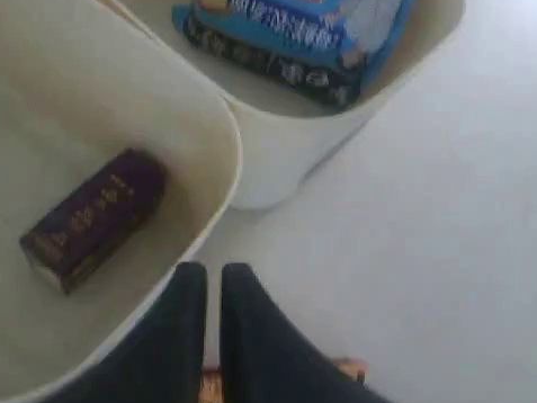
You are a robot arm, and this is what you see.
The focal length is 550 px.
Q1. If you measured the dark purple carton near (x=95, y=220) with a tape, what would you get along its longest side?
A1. 3.7 inches

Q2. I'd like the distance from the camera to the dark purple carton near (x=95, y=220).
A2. 12.8 inches

